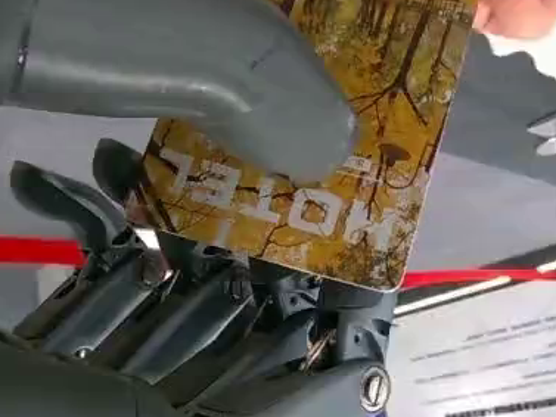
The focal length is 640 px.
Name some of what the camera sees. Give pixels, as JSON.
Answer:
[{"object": "card", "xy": [385, 69]}]

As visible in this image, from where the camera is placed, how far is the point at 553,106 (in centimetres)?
293.3

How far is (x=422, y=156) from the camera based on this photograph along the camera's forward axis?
0.120m

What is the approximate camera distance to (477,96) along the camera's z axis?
106.28 inches

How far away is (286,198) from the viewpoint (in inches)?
4.85
